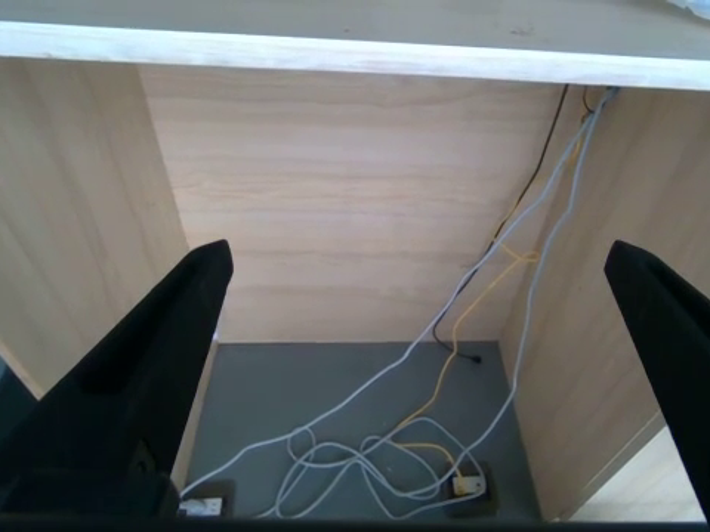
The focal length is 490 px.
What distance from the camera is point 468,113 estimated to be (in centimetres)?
84.6

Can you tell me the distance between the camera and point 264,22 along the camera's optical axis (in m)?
0.298

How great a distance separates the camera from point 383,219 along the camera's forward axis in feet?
3.295

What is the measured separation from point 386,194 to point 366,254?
0.540ft

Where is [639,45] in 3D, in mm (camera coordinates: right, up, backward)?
(178, 138, -303)

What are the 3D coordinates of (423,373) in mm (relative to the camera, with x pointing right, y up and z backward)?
(172, -267, -1217)

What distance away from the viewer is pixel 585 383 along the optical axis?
0.850 metres

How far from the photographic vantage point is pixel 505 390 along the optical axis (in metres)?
1.188

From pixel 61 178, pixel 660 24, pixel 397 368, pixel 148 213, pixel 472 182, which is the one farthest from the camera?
pixel 397 368

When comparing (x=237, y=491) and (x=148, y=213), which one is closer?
(x=148, y=213)

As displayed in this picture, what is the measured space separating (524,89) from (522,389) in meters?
0.655

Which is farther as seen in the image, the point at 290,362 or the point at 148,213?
the point at 290,362

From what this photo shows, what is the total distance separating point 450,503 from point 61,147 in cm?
93.7

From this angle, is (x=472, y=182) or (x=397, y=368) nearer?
(x=472, y=182)

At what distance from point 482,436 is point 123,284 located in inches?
31.82

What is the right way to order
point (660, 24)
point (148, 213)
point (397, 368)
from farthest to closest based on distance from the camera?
point (397, 368) > point (148, 213) > point (660, 24)

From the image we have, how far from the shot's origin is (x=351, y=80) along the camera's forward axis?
81.4 centimetres

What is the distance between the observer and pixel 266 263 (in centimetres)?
109.2

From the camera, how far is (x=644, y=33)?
12.41 inches

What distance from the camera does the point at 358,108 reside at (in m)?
0.842

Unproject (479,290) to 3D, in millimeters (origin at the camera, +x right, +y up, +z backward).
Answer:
(294, -60, -1149)

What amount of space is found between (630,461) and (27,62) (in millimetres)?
932

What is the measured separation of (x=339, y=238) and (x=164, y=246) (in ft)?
1.087
